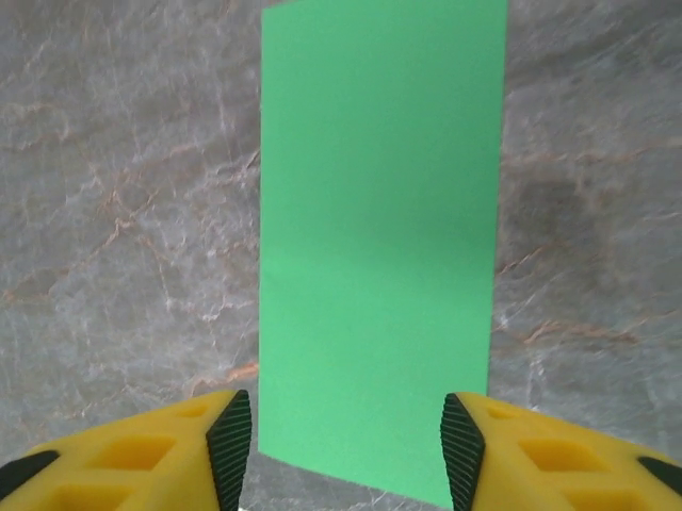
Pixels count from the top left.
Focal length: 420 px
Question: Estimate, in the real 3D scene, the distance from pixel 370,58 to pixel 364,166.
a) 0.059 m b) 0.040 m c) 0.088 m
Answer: b

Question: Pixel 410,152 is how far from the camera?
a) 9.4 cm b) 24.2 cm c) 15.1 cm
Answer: c

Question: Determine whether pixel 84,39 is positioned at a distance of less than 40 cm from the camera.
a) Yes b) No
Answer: a

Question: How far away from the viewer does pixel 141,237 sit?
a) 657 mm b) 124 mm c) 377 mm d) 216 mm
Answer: d

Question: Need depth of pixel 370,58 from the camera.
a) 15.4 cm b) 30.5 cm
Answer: a

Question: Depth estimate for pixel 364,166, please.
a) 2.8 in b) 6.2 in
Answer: b

